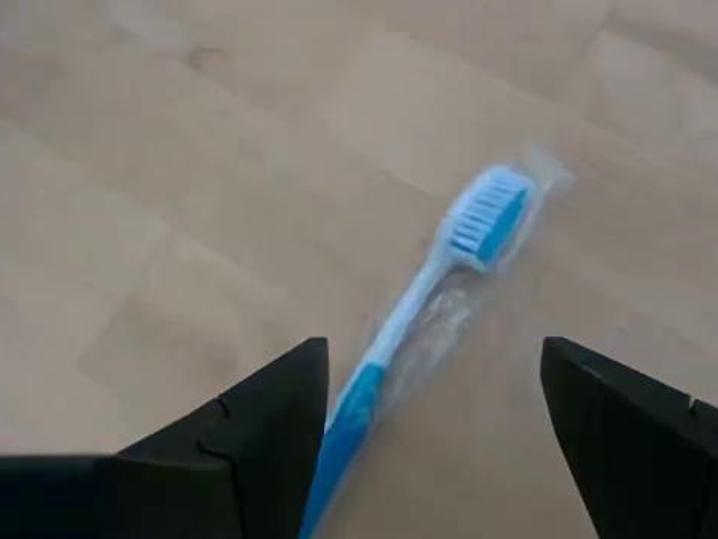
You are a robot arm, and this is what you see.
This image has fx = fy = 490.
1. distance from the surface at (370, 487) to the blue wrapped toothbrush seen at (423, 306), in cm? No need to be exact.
5 centimeters
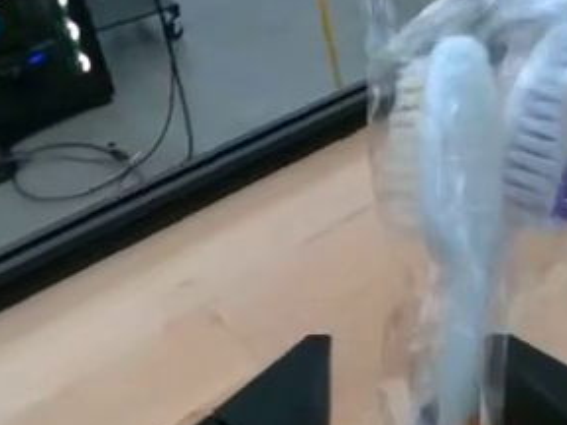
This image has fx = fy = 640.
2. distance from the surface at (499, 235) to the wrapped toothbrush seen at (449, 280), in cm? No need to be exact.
1 centimeter
